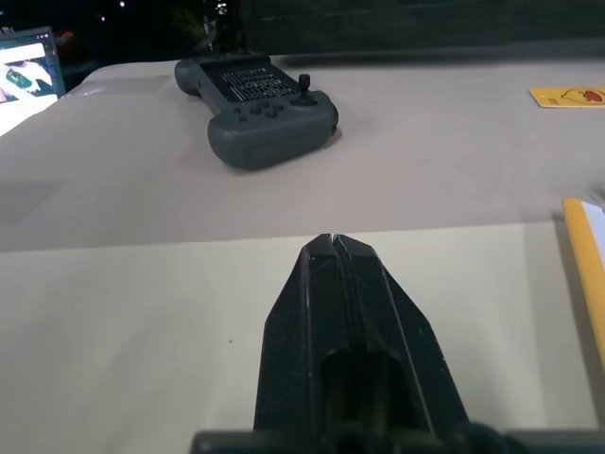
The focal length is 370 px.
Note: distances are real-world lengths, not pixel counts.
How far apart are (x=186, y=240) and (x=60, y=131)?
23.6cm

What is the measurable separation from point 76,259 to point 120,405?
0.316 ft

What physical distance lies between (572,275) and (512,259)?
2.3 cm

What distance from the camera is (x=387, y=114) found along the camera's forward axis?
0.932ft

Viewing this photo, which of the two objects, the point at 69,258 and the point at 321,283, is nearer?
the point at 321,283

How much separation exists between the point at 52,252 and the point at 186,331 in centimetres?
10.7

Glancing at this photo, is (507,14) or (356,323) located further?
(507,14)

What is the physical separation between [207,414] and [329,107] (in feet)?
0.633

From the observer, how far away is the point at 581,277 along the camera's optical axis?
0.494 feet

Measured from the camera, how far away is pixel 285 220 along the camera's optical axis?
0.200m

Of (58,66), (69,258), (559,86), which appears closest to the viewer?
(69,258)

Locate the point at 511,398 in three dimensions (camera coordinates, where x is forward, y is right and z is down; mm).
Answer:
(117, 67, 55)

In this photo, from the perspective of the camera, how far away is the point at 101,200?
0.237 meters

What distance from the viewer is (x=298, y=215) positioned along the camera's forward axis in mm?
203

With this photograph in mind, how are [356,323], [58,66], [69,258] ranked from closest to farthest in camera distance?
[356,323], [69,258], [58,66]

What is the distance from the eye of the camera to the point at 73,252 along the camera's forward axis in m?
0.199

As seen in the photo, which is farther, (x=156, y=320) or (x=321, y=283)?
(x=156, y=320)

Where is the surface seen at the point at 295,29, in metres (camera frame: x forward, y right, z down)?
(0.360, -0.006, -0.193)

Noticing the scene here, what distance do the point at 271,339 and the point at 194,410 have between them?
78mm

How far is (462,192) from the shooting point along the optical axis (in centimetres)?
20.2

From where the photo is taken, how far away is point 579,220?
0.171 metres

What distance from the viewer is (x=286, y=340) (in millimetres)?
64

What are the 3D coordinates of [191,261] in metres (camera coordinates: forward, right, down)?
(0.182, -0.054, 0.016)
